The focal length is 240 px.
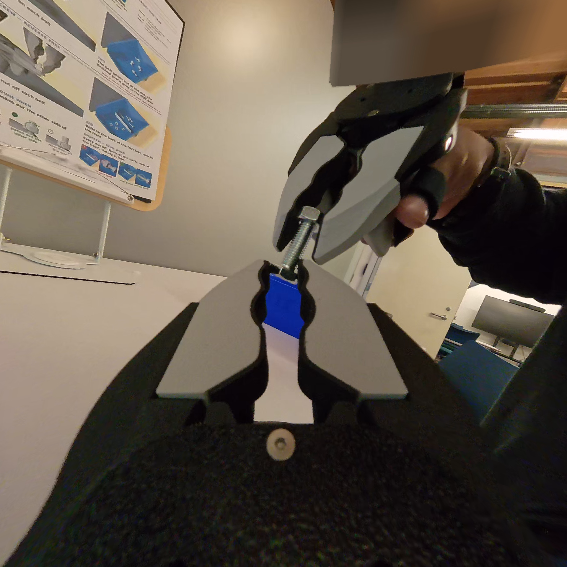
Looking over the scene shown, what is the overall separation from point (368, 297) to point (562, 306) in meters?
2.864

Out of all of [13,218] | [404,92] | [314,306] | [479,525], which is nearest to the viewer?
[479,525]

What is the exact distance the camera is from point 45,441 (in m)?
0.145

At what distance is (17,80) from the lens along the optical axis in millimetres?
369

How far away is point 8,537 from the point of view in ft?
0.337

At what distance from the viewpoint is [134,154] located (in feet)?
1.685

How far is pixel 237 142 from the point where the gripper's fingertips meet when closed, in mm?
811

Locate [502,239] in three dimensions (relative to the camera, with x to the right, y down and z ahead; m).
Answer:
(0.214, -0.043, 0.232)

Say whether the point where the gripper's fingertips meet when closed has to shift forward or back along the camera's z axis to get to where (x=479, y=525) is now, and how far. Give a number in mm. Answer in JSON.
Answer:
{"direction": "back", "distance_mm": 104}

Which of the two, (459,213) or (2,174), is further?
(2,174)

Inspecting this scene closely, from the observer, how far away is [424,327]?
8.408 ft

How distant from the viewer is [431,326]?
2522 mm

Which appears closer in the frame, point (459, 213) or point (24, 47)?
point (459, 213)

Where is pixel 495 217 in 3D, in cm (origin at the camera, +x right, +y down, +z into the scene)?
(19.3, -6.0, 21.6)

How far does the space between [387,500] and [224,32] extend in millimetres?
955

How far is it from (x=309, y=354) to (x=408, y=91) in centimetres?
16.6

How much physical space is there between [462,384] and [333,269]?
1.238 m

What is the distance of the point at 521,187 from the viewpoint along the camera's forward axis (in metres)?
0.215

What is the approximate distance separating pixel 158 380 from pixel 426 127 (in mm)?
164

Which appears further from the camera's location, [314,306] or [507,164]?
[507,164]

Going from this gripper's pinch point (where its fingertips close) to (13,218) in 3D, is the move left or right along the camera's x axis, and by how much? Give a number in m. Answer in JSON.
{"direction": "left", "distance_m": 0.514}

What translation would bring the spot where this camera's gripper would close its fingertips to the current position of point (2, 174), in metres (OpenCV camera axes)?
(-0.503, -0.186, 0.282)

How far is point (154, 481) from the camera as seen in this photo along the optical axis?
0.146 ft

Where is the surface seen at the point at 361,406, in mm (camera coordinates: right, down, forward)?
(20, 32, 62)

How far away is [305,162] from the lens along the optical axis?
0.517 ft

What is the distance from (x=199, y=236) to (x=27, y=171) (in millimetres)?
431

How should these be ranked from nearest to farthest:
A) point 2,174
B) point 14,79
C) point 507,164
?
point 507,164, point 14,79, point 2,174
